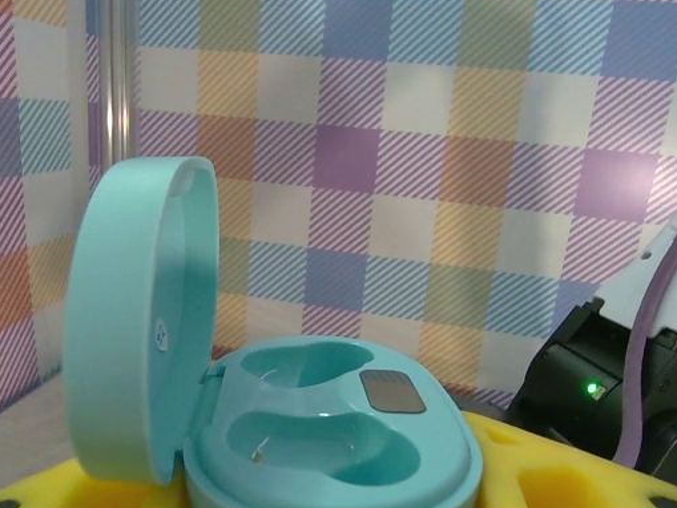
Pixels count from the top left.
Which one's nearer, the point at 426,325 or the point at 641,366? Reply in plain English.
The point at 641,366 is closer to the camera.
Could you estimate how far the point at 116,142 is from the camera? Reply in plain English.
29.4 inches from the camera.
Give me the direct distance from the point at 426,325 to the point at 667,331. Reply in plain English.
Best guess: 19.9 inches.
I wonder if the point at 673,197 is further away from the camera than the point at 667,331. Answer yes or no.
yes
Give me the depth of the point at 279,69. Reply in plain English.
Roughly 28.0 inches.
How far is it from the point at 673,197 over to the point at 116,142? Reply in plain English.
29.9 inches
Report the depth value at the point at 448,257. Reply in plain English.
The point at 448,257 sits about 28.9 inches away.
